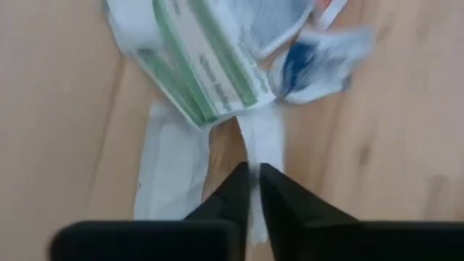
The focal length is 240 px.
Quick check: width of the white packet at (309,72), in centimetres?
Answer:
around 3.5 centimetres
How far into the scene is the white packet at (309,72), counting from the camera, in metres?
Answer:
around 0.130 metres
